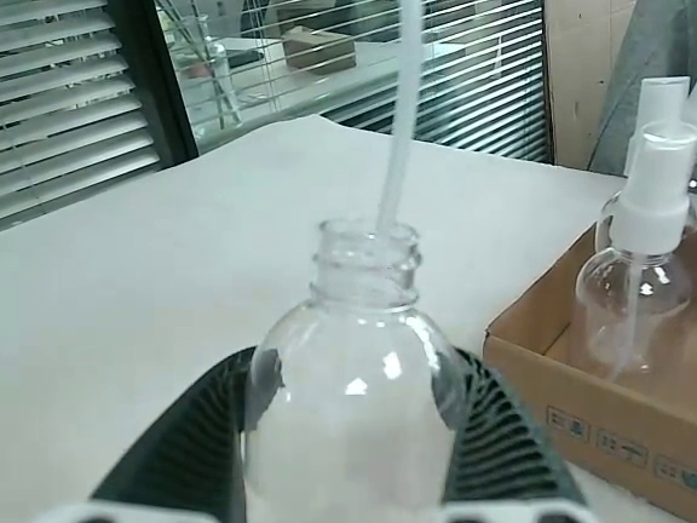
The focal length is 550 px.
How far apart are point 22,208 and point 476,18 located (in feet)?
2.964

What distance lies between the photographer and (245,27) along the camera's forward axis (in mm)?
827

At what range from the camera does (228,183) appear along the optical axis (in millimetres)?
651

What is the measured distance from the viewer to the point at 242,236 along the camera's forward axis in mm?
520

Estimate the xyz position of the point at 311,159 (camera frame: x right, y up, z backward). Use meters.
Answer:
(-0.046, 0.127, -0.678)

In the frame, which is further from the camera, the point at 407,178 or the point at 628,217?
the point at 407,178

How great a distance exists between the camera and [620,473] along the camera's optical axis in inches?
9.06

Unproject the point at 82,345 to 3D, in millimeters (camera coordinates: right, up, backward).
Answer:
(-197, -62, -406)

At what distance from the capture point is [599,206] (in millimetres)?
457

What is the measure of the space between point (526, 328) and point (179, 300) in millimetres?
275

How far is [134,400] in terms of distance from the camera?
343 millimetres

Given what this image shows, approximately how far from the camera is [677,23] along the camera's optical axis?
0.445 m

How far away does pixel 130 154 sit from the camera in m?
0.719

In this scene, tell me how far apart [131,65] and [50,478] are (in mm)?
541

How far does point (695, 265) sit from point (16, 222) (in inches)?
26.86

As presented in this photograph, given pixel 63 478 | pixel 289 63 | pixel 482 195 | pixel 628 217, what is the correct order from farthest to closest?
pixel 289 63 → pixel 482 195 → pixel 63 478 → pixel 628 217

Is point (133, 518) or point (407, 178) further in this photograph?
point (407, 178)

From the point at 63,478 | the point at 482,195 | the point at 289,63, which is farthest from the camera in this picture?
the point at 289,63

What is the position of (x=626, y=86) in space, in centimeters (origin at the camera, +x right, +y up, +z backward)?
(23.9, 15.1, -47.8)

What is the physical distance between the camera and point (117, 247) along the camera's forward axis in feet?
1.796

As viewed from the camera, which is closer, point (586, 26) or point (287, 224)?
point (287, 224)

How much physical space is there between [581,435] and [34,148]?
657 mm

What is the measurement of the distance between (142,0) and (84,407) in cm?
52.3
